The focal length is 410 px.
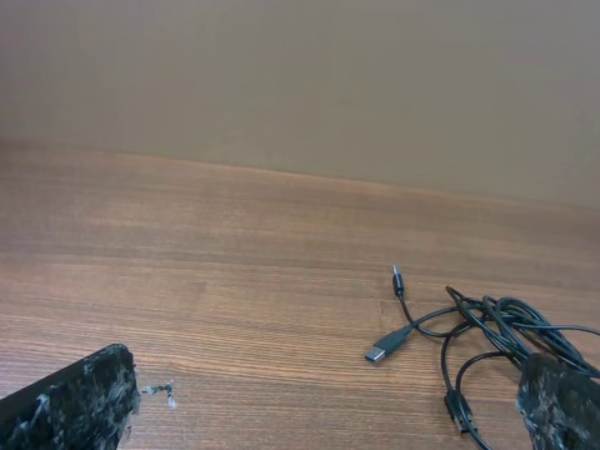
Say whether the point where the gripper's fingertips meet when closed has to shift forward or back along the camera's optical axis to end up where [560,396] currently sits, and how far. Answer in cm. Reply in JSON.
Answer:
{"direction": "back", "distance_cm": 1.9}

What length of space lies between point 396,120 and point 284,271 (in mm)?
302

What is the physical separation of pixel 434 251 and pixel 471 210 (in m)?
0.147

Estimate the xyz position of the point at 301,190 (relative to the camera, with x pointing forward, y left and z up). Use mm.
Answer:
(569, -4, 48)

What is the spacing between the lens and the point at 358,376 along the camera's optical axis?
0.985 feet

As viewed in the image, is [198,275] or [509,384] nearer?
[509,384]

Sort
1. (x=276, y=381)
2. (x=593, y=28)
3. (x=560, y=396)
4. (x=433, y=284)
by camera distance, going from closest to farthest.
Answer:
(x=560, y=396) → (x=276, y=381) → (x=433, y=284) → (x=593, y=28)

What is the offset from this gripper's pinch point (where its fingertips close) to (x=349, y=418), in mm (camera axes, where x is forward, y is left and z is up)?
(176, -27, -97)

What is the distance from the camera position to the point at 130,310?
1.125ft

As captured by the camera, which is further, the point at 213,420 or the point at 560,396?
the point at 213,420

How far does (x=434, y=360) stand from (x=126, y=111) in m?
0.527

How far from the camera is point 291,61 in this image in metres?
0.546

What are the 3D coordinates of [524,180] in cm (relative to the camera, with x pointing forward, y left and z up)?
(60.6, -35.1, 6.9)

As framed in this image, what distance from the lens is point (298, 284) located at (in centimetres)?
39.1

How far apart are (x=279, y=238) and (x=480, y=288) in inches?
8.76

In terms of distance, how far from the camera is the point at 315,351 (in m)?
0.319

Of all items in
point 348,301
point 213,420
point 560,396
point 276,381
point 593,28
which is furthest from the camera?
point 593,28

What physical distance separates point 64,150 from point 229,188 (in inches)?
9.99

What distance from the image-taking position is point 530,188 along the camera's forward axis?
2.005 ft

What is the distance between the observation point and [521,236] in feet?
1.681

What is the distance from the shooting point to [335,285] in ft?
1.291

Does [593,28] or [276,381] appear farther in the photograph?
[593,28]

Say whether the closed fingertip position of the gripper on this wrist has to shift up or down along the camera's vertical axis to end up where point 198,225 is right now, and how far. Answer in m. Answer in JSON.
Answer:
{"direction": "up", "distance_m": 0.033}

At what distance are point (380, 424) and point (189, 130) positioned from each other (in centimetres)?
48.4

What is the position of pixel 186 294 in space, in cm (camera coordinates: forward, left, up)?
(36.5, 9.8, -6.1)

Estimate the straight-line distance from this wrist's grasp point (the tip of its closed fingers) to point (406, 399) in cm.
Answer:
22.4

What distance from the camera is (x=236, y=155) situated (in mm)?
621
